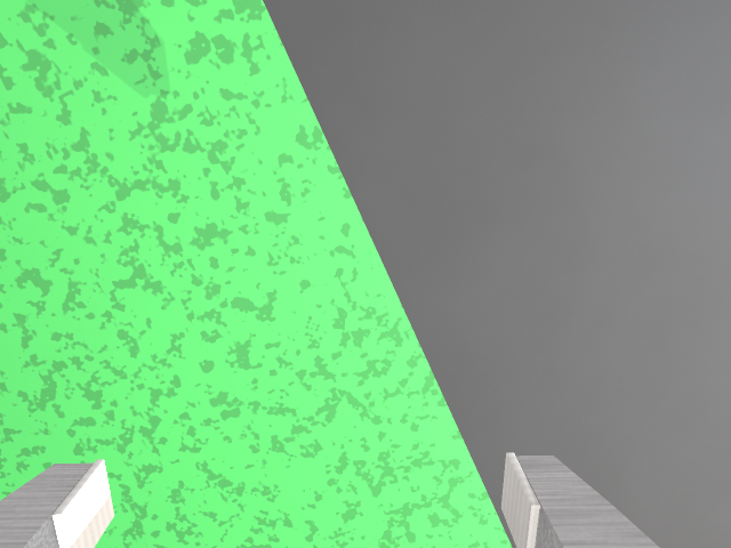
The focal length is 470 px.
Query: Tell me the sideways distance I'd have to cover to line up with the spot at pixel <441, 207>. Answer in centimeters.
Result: right by 4.3 centimeters
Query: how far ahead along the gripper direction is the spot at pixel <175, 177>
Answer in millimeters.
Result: 100 millimeters
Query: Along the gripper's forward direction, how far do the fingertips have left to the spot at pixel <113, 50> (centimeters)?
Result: 10.1 centimeters
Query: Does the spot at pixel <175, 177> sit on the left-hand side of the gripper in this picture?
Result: yes
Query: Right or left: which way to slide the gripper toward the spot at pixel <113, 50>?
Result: left
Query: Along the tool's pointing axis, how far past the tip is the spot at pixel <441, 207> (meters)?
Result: 0.100 meters
